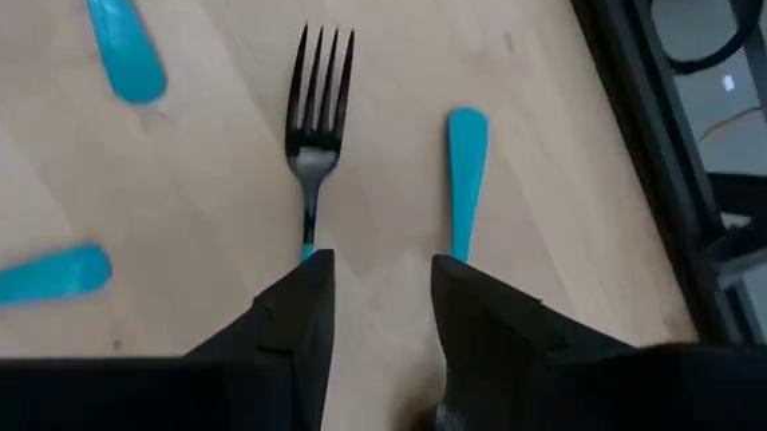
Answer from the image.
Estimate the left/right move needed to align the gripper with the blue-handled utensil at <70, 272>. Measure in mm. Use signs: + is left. +126
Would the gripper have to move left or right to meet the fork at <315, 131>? left
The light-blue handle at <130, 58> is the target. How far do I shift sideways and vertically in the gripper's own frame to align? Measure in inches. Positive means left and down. [+3.8, -1.8]
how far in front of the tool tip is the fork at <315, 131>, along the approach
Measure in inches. 3.8
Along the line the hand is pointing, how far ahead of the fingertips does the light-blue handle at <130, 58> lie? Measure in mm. 86
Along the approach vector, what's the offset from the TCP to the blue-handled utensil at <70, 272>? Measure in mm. 62
